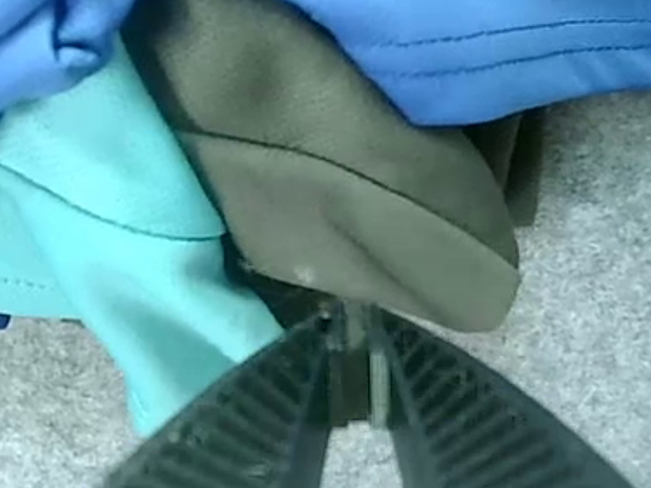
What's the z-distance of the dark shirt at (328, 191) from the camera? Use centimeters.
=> It's roughly 14.8 centimeters from the lens.
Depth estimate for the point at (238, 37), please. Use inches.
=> Maybe 5.1 inches.
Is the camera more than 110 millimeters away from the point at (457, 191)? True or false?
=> True.
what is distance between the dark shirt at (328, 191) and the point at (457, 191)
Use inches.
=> Just about 1.0 inches.
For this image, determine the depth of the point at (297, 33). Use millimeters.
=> I'd estimate 129 millimeters.
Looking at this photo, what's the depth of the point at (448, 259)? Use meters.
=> It's roughly 0.153 meters from the lens.
